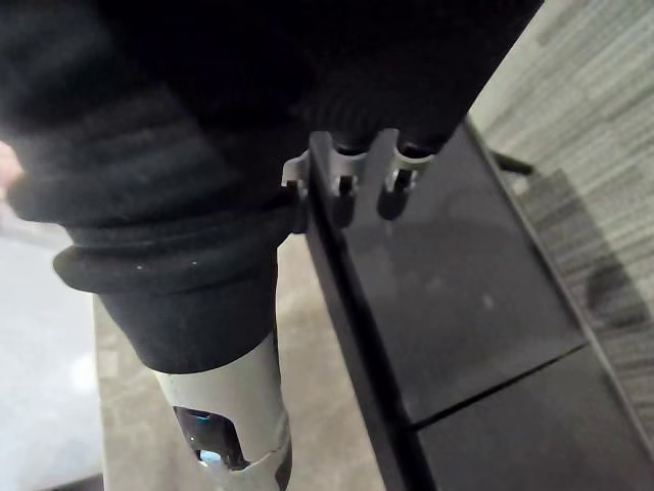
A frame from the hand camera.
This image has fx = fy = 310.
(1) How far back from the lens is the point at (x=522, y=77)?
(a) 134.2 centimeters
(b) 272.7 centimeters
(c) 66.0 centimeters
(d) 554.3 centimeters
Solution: c
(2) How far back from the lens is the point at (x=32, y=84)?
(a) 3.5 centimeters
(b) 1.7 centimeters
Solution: a
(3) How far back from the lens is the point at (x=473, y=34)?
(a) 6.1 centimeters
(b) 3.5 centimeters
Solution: a
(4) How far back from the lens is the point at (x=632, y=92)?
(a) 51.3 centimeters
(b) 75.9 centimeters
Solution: a
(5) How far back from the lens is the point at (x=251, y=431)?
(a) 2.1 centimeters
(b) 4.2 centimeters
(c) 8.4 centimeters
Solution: c
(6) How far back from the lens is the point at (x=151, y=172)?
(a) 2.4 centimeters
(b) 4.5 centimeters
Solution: b
